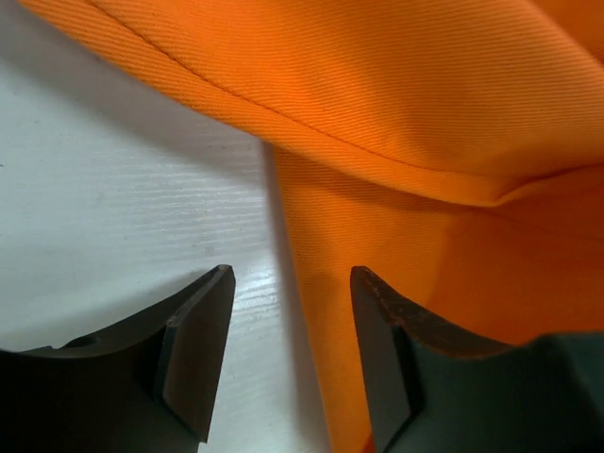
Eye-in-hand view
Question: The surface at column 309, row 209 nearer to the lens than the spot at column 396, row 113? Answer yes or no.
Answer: no

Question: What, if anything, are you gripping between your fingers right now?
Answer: Nothing

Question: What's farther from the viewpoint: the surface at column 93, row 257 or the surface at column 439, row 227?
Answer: surface at column 439, row 227

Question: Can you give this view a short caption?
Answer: Orange fabric on a pale surface

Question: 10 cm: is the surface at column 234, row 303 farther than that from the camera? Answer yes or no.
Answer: yes

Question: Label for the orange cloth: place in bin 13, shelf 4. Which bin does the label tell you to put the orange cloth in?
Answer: The label says to put the orange cloth in bin 13.

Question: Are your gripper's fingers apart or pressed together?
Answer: My gripper's fingers are apart, with a gap between them.

